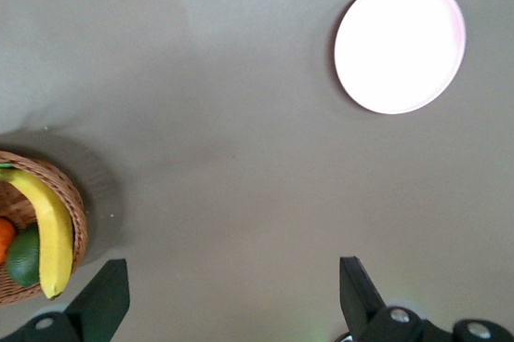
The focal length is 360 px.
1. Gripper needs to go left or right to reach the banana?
left
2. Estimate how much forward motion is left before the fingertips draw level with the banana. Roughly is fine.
~34 cm
